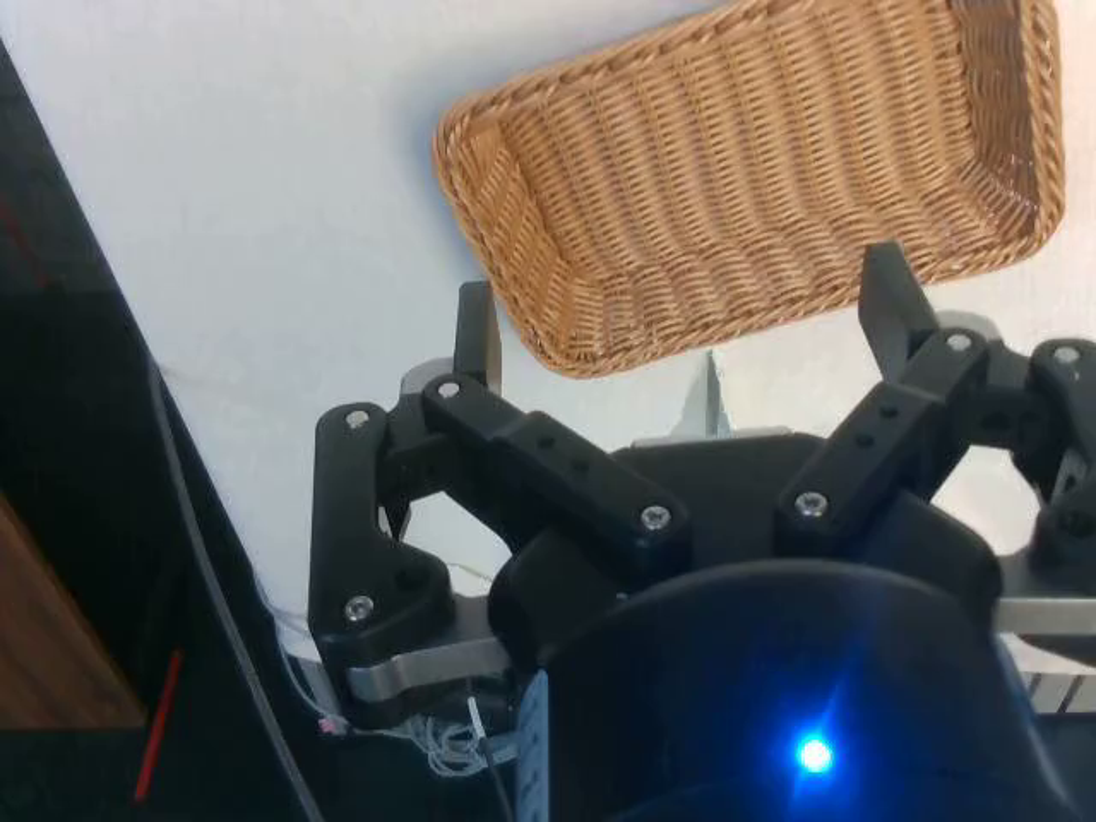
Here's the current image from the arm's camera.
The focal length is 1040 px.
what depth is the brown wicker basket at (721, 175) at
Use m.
0.583 m
